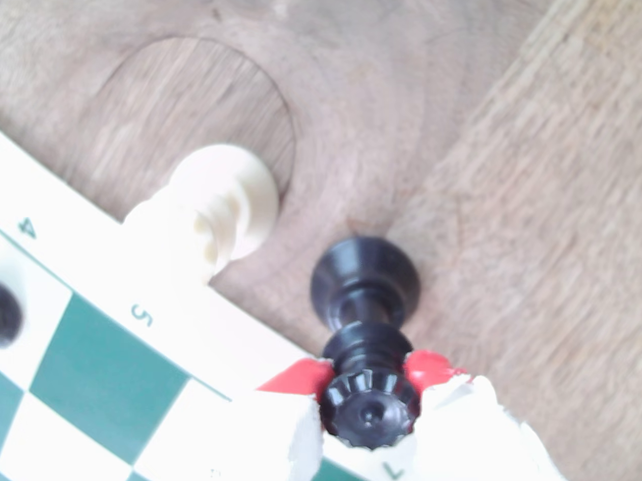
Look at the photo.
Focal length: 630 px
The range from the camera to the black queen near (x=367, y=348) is 11.2 cm.
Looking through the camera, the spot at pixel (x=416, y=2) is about 13.3 cm away.
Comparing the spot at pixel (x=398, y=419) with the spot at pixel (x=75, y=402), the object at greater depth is the spot at pixel (x=75, y=402).
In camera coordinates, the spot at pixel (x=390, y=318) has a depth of 13.0 cm.
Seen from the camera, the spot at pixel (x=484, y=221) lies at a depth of 14.2 cm.
